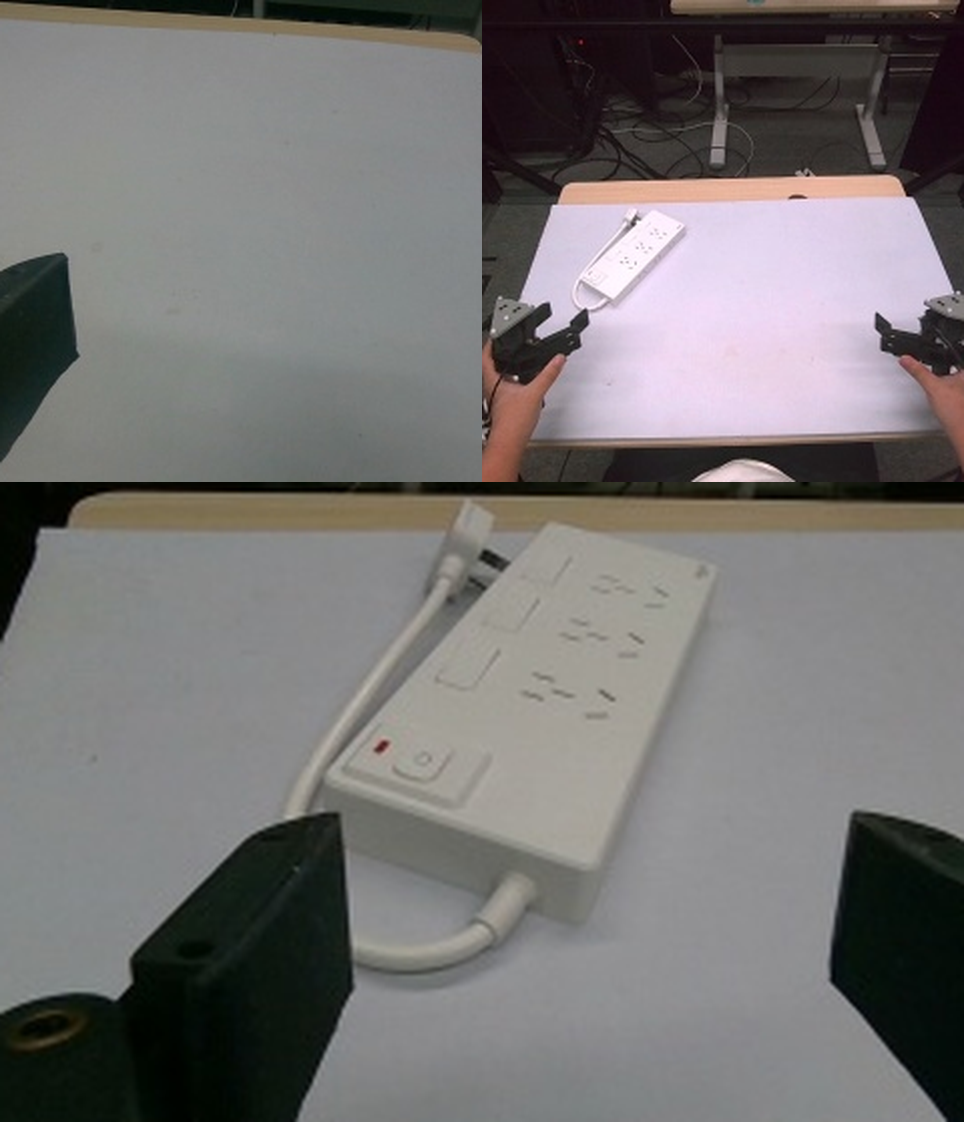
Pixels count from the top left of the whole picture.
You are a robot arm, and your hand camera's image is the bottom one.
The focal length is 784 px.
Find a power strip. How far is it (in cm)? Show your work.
Location: (538, 735)
Opposite edges: (423, 667), (644, 751)
Apparent span = √((644 - 423)² + (751 - 667)²) = 236 px
Real span ≈ 8.4 cm
Distance from the camera = focal length × real span / apparent span = 784 × 8.4 / 236 = 27.9 cm
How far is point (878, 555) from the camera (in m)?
0.450
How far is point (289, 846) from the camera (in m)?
0.094
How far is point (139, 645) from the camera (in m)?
0.304
